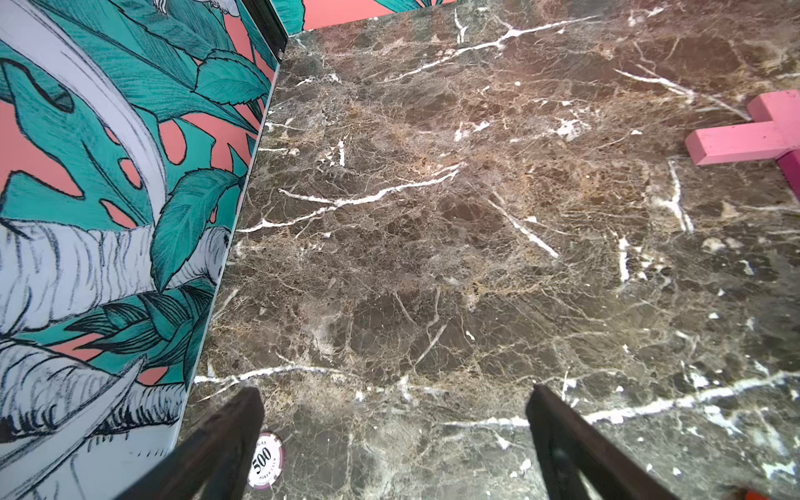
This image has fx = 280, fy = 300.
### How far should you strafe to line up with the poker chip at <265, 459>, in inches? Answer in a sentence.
Relative to the jaws, the side-to-side position of the poker chip at <265, 459> is 5in to the left.

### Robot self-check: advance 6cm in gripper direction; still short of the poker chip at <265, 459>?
yep

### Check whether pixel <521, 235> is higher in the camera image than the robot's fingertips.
Yep.

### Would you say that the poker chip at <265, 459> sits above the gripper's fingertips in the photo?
Nope.

